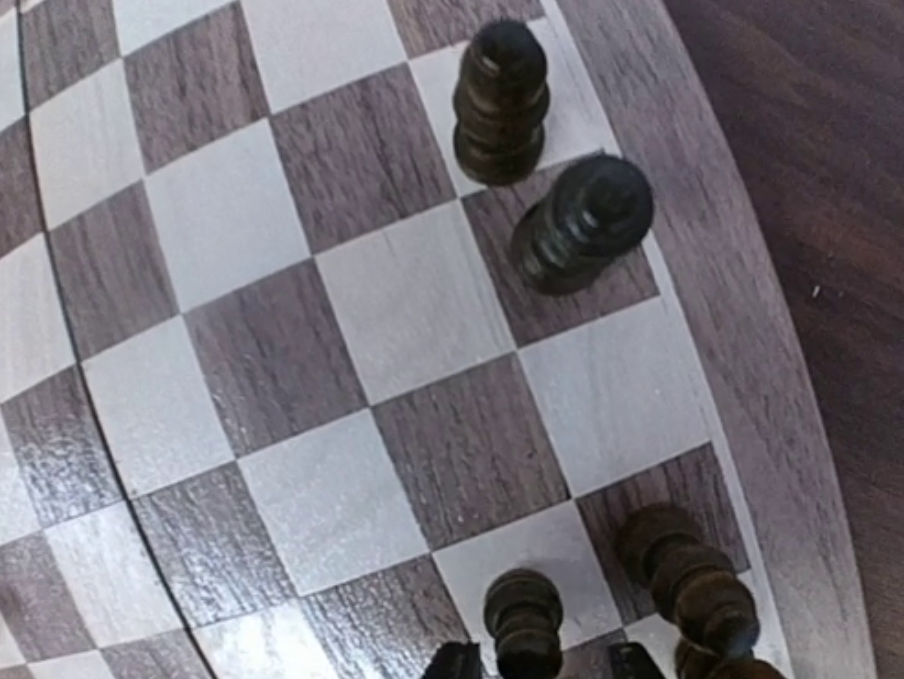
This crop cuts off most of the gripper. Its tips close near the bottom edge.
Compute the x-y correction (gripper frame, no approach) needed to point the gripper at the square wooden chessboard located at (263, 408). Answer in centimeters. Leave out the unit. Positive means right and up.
(-5.3, 3.0)
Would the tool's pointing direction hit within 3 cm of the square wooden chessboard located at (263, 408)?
No
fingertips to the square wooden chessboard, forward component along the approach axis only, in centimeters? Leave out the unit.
3.4
